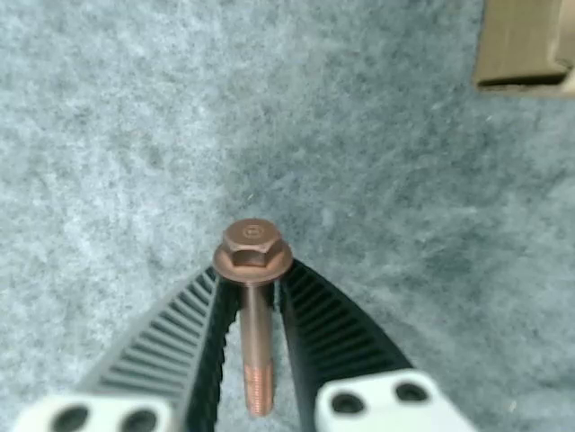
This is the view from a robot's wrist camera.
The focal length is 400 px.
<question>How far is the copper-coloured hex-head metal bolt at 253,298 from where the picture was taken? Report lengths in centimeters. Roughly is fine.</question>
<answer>11 cm.</answer>
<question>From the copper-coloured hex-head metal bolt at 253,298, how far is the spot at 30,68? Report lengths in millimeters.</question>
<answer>96 mm.</answer>
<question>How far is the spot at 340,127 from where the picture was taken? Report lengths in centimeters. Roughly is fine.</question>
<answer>13 cm.</answer>
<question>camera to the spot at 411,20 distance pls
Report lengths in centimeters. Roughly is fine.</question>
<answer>12 cm.</answer>
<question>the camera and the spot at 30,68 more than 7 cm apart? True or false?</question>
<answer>True.</answer>
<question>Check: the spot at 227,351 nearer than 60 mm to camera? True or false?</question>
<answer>False.</answer>
